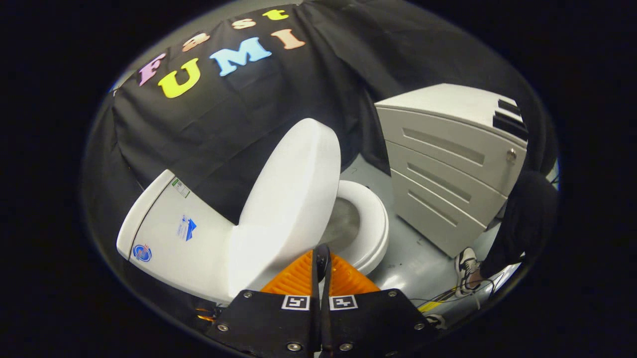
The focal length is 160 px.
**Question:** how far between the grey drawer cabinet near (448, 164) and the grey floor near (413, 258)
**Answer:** 0.451 m

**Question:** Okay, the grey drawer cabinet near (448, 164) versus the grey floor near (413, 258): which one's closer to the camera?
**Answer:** the grey drawer cabinet

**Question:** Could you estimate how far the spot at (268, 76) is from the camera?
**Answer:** 0.722 m

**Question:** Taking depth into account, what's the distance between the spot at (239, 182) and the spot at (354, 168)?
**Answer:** 0.777 m

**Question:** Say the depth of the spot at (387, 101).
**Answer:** 0.338 m

